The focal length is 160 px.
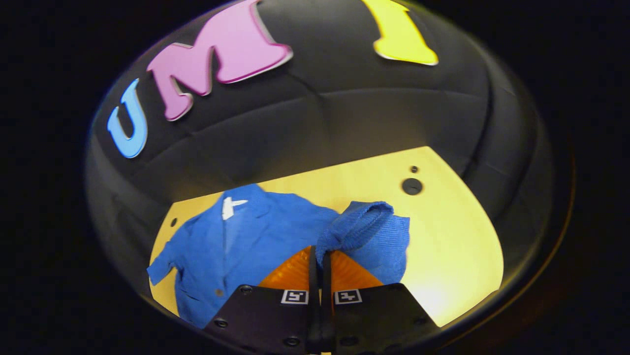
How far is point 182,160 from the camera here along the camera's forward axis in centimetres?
36.1

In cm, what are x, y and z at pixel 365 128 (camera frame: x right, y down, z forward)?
(11.3, -13.8, 33.3)

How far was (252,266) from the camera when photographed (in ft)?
0.75

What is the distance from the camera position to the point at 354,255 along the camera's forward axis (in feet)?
0.43

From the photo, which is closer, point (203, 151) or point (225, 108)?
point (225, 108)

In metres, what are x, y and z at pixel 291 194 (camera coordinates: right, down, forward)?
(-0.061, 0.034, 0.382)

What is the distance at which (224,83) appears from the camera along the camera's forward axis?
21.1cm

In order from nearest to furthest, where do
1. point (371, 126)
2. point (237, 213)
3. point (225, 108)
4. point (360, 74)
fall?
1. point (360, 74)
2. point (225, 108)
3. point (371, 126)
4. point (237, 213)

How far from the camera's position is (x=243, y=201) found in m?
0.41

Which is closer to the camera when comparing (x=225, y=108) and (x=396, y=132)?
(x=225, y=108)

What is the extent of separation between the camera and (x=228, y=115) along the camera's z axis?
0.28 m

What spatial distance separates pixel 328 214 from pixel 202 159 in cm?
39.0

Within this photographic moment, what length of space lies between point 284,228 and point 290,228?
0.01m

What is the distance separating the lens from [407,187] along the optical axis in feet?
1.00

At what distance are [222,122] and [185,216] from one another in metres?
0.46

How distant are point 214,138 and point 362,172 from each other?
1.271ft

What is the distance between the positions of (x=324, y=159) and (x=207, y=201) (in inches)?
17.74

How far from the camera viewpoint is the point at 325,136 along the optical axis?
1.145ft

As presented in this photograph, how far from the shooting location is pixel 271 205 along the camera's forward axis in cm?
35.9

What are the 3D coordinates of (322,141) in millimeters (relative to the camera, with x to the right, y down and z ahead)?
(14, -108, 359)

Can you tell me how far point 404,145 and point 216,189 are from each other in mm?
635

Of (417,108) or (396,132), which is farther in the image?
(396,132)

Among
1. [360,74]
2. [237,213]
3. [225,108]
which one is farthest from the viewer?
[237,213]
